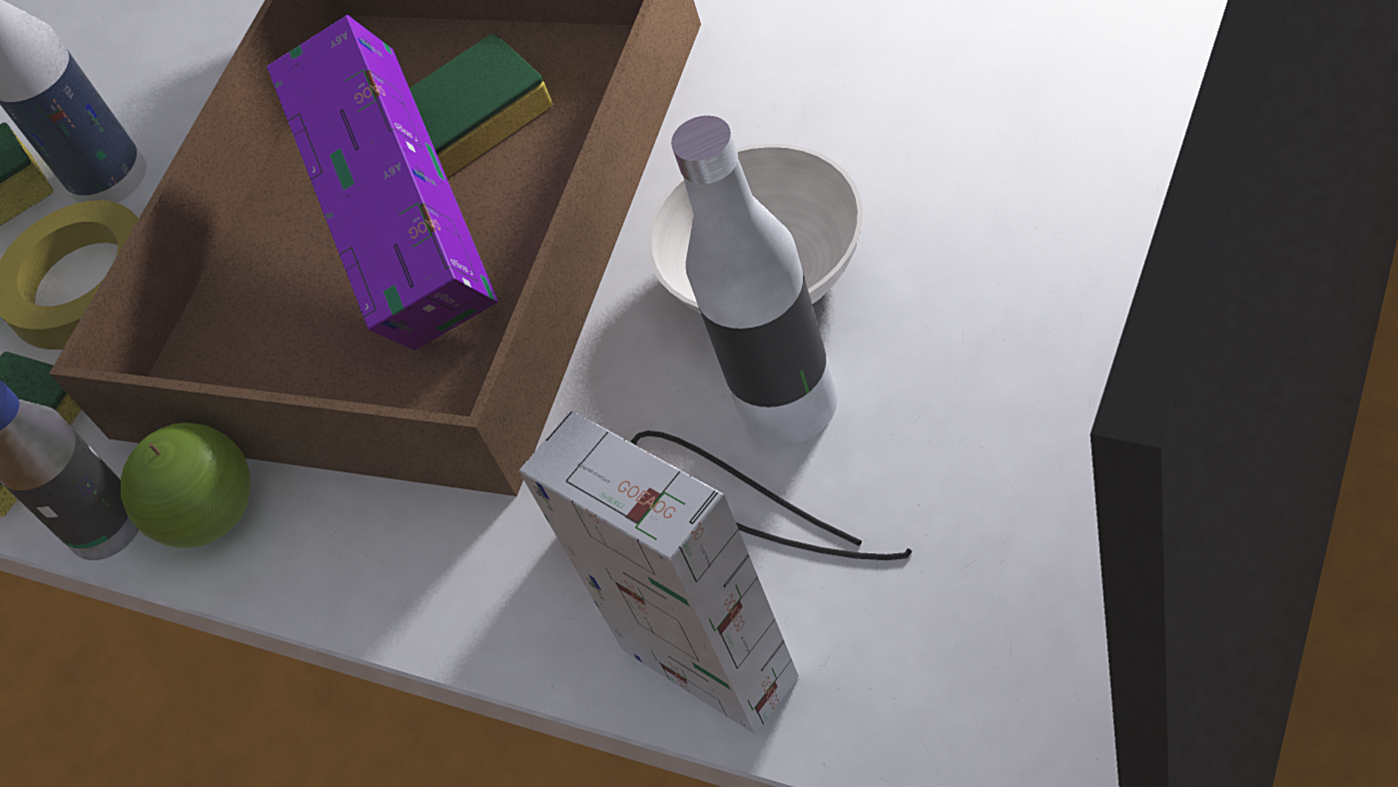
* **the bottle at <752, 294> distance from viewpoint:** 89.5 centimetres
* **the box at <663, 567> distance from viewpoint:** 77.2 centimetres
* **the sponge at <478, 101> distance from viewpoint:** 118.9 centimetres
* **the point at <1275, 224> distance from viewpoint:** 64.7 centimetres
* **the point at <540, 739> distance from viewpoint:** 169.6 centimetres
* **the point at <448, 350> distance from viewpoint:** 110.5 centimetres
* **distance from camera to the point at <735, 645>:** 84.2 centimetres
* **the point at <963, 546> distance from lens:** 94.2 centimetres
